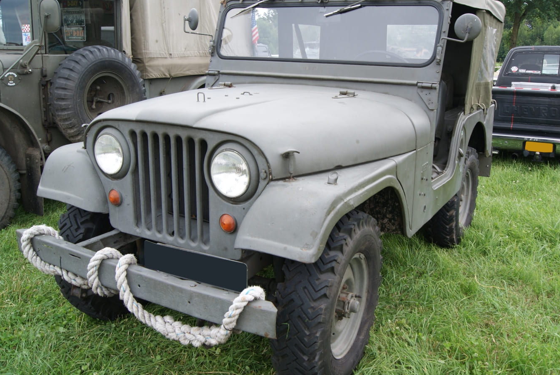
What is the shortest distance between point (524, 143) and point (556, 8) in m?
17.9

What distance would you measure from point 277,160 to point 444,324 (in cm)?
153

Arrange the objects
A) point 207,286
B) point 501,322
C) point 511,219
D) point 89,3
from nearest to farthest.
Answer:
point 207,286, point 501,322, point 511,219, point 89,3

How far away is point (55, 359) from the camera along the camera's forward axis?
2.60 meters

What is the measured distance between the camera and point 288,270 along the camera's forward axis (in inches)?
82.5

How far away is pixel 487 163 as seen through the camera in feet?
15.6

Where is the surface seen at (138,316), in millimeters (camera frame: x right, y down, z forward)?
(-616, 562, 2224)

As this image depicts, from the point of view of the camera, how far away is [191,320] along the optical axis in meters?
2.97

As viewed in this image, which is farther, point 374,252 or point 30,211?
point 30,211

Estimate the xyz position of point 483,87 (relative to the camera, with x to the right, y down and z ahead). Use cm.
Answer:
(165, -81, 407)

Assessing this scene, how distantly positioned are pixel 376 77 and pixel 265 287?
1534mm

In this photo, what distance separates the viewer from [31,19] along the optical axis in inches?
198

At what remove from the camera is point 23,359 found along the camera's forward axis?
8.53 feet

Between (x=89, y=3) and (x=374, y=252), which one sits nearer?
(x=374, y=252)

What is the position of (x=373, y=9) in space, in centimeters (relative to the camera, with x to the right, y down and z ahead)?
(59, -111, 316)

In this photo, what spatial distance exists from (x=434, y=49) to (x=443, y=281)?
151 cm

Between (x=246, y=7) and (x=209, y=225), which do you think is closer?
(x=209, y=225)

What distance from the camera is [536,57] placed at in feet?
24.8

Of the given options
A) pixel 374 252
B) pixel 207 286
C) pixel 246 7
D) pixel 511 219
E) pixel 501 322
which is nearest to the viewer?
pixel 207 286

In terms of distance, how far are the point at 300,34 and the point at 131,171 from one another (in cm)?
160

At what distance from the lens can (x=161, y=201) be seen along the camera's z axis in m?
2.34

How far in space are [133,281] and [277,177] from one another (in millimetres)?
757

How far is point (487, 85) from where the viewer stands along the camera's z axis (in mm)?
4206
